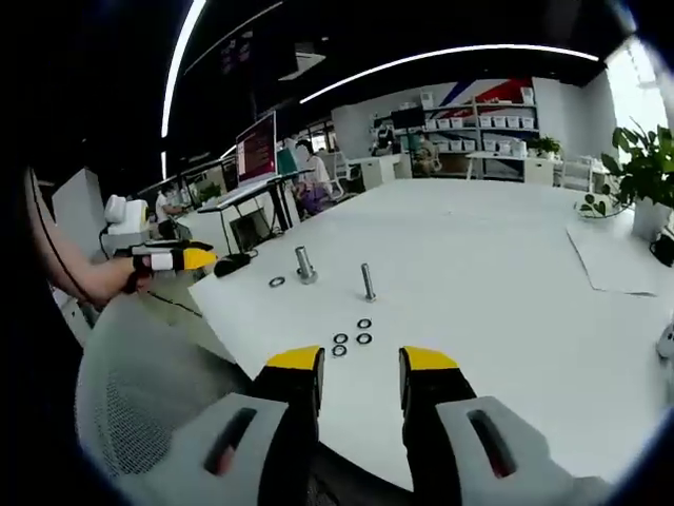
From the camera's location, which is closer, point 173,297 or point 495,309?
point 495,309

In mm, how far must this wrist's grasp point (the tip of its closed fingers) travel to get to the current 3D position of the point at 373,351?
128

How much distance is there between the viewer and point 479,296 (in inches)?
10.90

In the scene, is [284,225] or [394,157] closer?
[284,225]

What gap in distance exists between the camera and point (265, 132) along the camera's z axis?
2.272ft

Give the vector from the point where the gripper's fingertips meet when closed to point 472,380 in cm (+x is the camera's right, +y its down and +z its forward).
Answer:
(10.7, 7.3, 4.5)

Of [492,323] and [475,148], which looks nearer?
[492,323]

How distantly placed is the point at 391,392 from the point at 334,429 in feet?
0.220

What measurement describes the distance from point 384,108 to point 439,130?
165.8 cm

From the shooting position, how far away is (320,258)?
1.612 feet

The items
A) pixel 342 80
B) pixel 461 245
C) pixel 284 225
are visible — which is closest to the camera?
pixel 461 245

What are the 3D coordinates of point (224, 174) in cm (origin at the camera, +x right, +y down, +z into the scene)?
(-316.3, -189.5, 455.8)

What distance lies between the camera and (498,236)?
1.361ft

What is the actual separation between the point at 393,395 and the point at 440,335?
95 mm

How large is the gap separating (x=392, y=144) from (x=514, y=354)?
509.5cm

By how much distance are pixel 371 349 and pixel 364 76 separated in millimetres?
6079

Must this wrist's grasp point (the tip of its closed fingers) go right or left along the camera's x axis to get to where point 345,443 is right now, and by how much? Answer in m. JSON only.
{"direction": "left", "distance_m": 0.018}

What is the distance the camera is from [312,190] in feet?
8.371

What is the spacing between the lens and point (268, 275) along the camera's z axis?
46.7cm

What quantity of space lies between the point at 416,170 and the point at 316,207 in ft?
7.932

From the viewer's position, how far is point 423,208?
0.679m

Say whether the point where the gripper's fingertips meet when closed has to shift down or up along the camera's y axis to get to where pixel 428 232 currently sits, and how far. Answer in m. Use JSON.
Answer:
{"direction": "up", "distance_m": 0.101}

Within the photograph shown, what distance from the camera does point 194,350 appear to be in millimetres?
286

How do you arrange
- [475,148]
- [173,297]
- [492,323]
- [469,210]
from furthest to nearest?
[475,148]
[173,297]
[469,210]
[492,323]

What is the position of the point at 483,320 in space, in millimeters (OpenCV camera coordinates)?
(164, 87, 236)

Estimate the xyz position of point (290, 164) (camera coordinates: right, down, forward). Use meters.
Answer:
(-0.592, -0.807, 1.900)

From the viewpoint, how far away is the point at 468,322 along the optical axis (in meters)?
0.243
